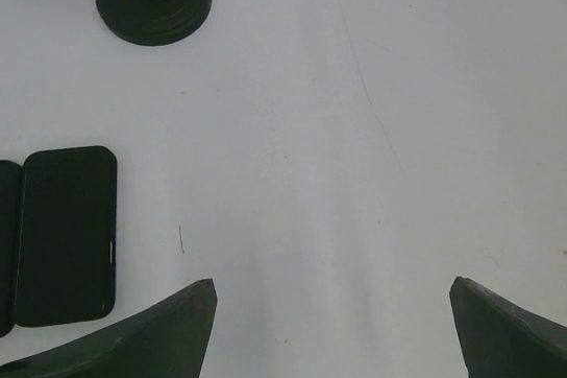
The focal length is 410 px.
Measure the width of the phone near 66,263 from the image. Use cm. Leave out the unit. 7.7
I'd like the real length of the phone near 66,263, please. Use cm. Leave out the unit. 15.1
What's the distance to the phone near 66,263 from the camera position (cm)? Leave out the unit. 32.9
